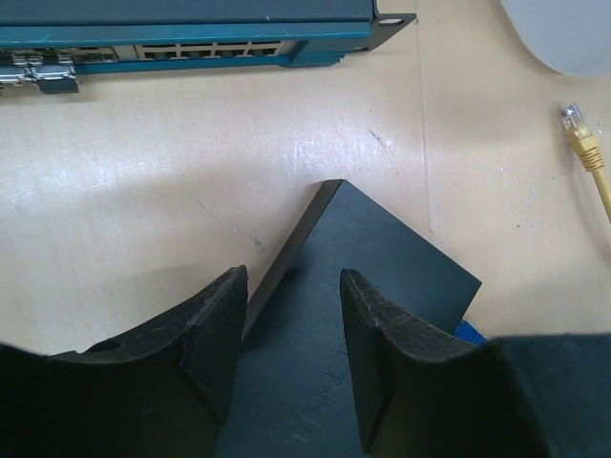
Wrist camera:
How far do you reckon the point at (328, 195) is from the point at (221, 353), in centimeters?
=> 9.1 centimeters
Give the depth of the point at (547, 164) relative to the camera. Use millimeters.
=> 236 millimeters
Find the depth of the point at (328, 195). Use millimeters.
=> 173 millimeters
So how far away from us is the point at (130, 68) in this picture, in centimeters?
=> 15.5 centimeters
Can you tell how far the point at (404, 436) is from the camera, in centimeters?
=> 6.5 centimeters
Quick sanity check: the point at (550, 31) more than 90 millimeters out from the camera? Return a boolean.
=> True
